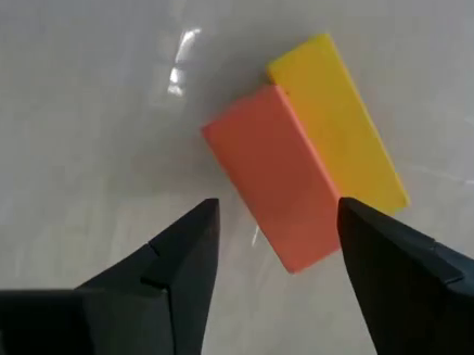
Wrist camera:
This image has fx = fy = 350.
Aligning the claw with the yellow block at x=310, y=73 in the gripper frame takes 0.9 cm to the right and 4.0 cm up.
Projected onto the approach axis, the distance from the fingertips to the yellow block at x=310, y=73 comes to 2.9 cm.
